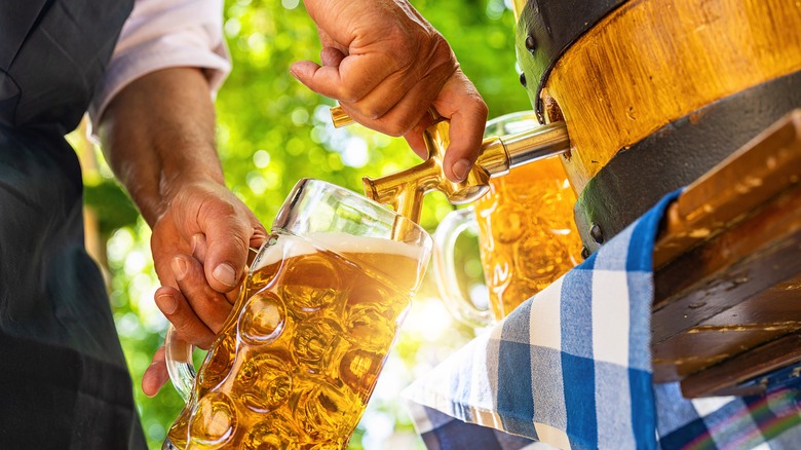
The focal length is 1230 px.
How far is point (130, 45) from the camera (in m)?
1.165
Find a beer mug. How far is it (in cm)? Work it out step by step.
Position in the image: (511, 232)
Edges: (472, 325), (536, 119)
Apparent span = sqrt((536 - 472)^2 + (325 - 119)^2) = 216 px
Actual span ≈ 17.0 cm
Distance from the camera = focal length * actual span / apparent span = 1230 * 17.0 / 216 = 96.8 cm
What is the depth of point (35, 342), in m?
0.860
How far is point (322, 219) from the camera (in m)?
0.743
